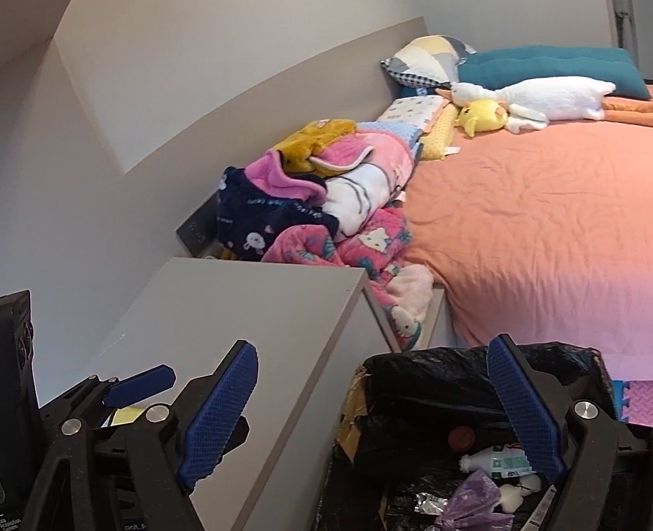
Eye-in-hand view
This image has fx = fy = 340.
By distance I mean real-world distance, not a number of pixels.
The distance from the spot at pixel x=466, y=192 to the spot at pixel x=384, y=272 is forty-one centimetres.
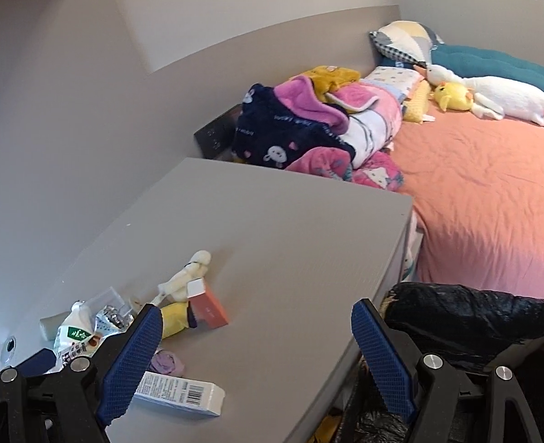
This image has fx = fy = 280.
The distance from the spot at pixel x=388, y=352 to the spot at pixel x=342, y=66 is one hundred thirty-one centimetres.
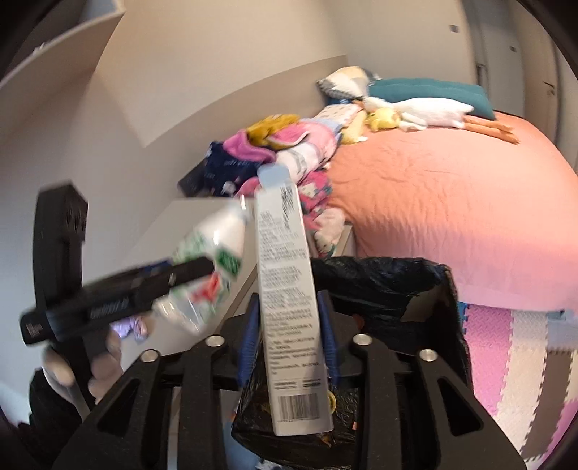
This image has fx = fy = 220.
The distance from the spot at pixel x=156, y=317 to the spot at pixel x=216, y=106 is eighty centimetres.
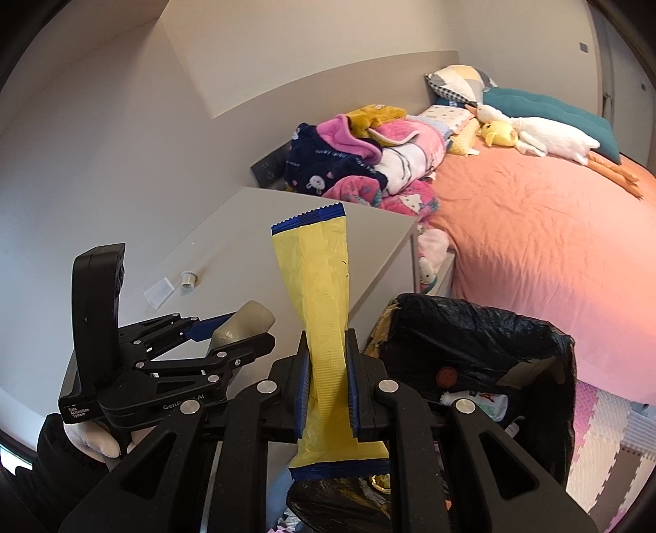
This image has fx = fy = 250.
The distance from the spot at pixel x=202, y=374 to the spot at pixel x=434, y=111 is one hundred sixty-one centimetres.
